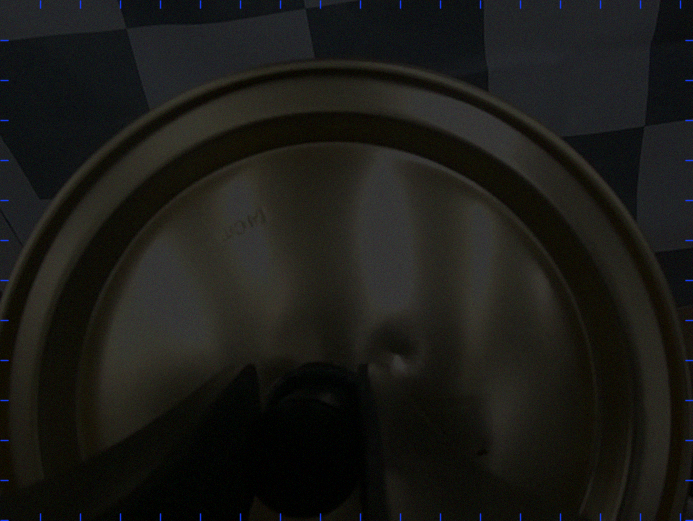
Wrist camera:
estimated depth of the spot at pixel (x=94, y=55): 48.8 cm
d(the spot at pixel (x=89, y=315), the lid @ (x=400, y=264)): 8.8 cm
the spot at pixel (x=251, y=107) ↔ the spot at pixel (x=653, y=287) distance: 11.5 cm
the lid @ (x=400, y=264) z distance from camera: 14.7 cm
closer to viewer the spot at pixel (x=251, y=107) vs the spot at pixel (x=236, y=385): the spot at pixel (x=236, y=385)
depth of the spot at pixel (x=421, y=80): 14.4 cm
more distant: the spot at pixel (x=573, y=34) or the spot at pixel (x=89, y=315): the spot at pixel (x=573, y=34)
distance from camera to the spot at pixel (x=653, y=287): 13.5 cm
